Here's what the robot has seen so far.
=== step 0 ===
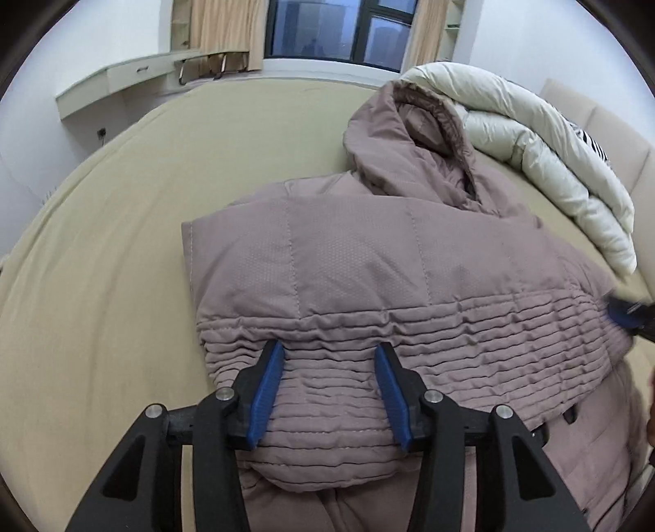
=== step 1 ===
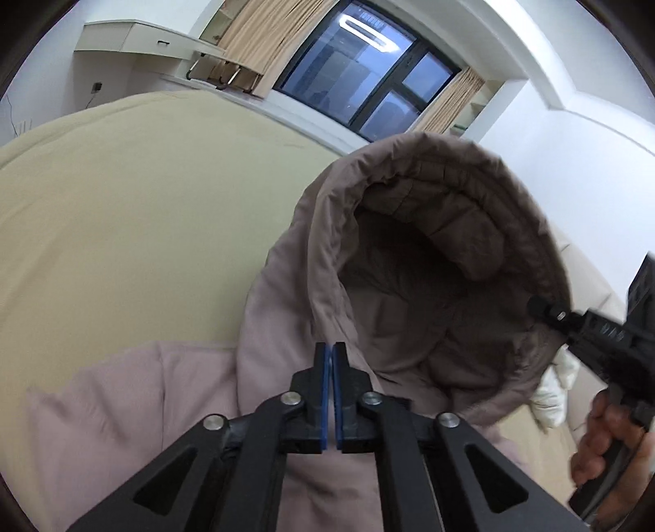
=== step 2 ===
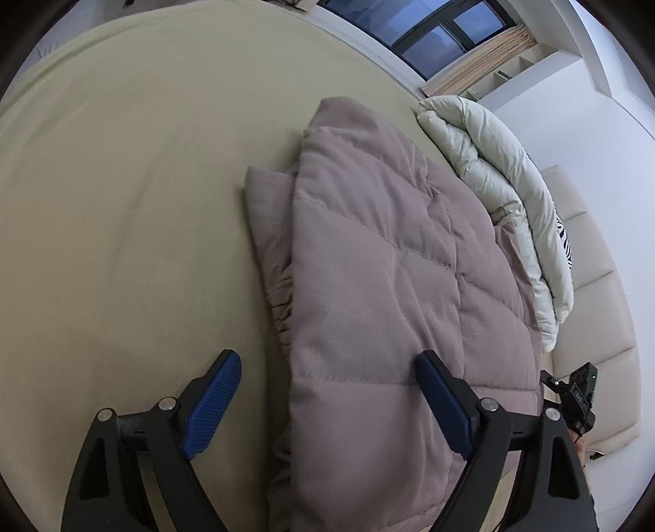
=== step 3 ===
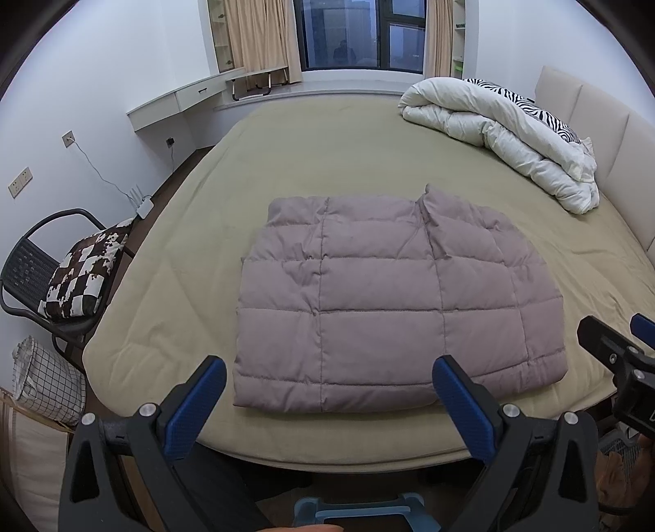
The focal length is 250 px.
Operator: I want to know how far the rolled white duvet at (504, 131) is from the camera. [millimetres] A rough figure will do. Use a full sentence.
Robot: The rolled white duvet at (504, 131) has a depth from the camera of 635 mm.
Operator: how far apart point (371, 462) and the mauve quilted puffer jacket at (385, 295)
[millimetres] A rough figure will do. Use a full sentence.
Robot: Taking depth into account, point (371, 462) and the mauve quilted puffer jacket at (385, 295) are 205 mm apart.
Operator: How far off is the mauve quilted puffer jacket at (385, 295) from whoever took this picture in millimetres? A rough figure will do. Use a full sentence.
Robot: The camera depth at the mauve quilted puffer jacket at (385, 295) is 281 mm.
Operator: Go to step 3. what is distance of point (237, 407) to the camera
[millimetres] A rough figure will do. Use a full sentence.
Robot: The estimated depth of point (237, 407) from the camera is 281 mm.
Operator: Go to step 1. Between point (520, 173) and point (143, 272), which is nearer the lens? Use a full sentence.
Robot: Between point (143, 272) and point (520, 173), the one closer to the camera is point (143, 272).
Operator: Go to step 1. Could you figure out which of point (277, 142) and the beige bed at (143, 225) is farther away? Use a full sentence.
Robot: From the camera's viewpoint, the farther of point (277, 142) and the beige bed at (143, 225) is point (277, 142).
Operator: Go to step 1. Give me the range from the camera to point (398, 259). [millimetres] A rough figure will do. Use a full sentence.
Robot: The distance between the lens and point (398, 259) is 227 mm.
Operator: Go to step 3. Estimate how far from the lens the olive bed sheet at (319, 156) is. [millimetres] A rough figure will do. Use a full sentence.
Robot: In camera coordinates, the olive bed sheet at (319, 156) has a depth of 703 mm.
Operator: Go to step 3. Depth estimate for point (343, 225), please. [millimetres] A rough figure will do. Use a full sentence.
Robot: The depth of point (343, 225) is 354 mm.
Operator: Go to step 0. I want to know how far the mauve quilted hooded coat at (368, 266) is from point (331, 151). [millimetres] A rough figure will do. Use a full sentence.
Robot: As the crow flies, the mauve quilted hooded coat at (368, 266) to point (331, 151) is 295 mm.
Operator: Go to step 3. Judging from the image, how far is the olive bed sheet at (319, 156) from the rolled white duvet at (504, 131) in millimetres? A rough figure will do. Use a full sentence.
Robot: Measured point to point, the olive bed sheet at (319, 156) and the rolled white duvet at (504, 131) are 706 mm apart.
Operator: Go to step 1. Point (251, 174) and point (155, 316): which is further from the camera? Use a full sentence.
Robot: From the camera's viewpoint, the farther of point (251, 174) and point (155, 316) is point (251, 174).
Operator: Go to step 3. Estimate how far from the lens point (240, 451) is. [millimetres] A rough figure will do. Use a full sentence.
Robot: The estimated depth of point (240, 451) from the camera is 248 mm.
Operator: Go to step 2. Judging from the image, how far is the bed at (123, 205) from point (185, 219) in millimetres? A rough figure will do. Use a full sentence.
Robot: The distance separating the bed at (123, 205) and point (185, 219) is roughly 40 mm.
